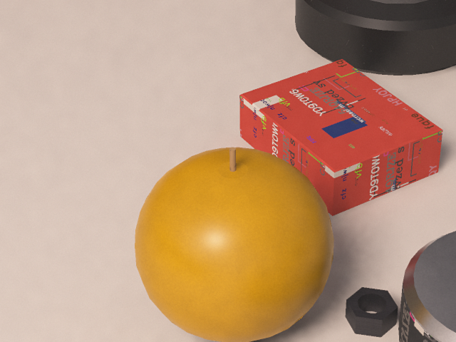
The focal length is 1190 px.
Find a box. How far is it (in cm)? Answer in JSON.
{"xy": [341, 134], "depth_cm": 58.2}
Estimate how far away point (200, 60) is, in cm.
69.6
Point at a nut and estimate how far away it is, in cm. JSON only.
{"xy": [371, 320], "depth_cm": 49.9}
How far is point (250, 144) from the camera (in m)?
0.622
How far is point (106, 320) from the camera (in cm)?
51.5
